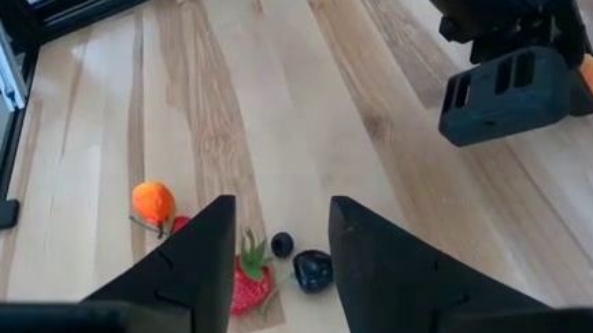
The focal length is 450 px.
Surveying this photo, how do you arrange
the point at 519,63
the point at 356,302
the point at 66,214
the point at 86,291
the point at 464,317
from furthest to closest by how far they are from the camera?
the point at 66,214 > the point at 86,291 > the point at 519,63 > the point at 356,302 > the point at 464,317

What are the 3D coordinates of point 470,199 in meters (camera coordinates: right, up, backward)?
(0.103, -0.019, -0.284)

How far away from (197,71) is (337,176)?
0.594ft

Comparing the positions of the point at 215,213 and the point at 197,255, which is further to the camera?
the point at 215,213

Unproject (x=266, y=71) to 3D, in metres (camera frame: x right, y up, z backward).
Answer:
(-0.027, 0.083, -0.386)

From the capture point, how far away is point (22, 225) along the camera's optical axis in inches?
13.97

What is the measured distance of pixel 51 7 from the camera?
522 mm

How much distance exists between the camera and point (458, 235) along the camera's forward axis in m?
0.274

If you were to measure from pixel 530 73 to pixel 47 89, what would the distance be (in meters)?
0.452

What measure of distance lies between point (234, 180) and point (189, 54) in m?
0.165

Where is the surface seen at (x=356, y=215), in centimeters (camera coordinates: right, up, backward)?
(1.2, -1.0, -9.5)

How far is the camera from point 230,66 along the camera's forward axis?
1.314ft

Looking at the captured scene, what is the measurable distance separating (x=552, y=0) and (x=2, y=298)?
40.6cm

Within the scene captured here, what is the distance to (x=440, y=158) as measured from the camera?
303 millimetres

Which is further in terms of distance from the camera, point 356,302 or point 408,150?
point 408,150

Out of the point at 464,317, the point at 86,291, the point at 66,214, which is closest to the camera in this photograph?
the point at 464,317

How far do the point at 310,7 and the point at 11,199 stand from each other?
32.5 centimetres

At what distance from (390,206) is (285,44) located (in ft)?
0.608

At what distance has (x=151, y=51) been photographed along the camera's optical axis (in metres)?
0.444

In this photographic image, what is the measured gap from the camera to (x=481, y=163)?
0.968 feet

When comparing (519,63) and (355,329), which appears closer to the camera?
(355,329)

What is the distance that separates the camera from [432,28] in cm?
36.8

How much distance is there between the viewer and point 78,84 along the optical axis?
1.456ft
